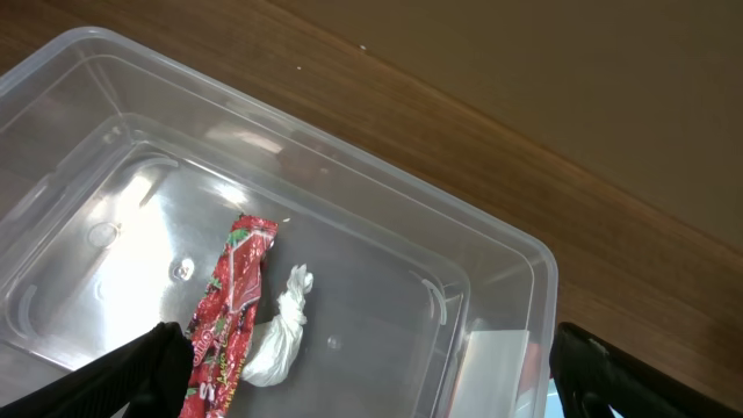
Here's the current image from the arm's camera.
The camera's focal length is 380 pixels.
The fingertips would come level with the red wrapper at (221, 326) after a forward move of 0.11 meters.
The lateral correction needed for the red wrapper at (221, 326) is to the left.
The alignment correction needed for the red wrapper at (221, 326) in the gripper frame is 0.10 meters left and 0.10 meters down.
